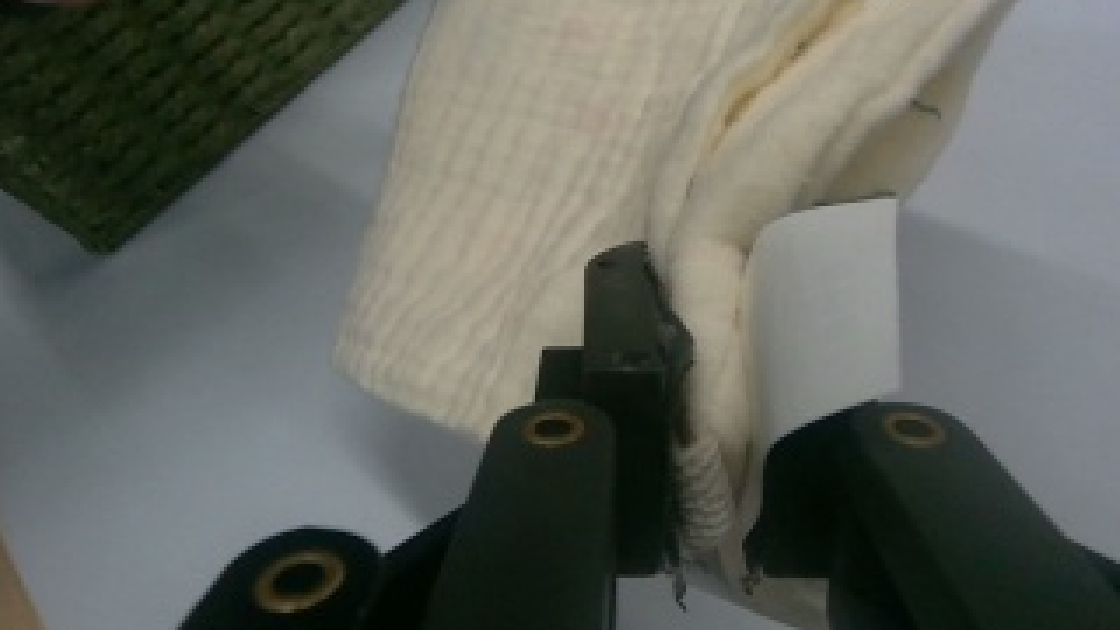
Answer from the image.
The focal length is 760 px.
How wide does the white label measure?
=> 15 millimeters, roughly.
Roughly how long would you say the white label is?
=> Estimated 22 millimeters.
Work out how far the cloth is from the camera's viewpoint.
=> Estimated at 150 millimeters.
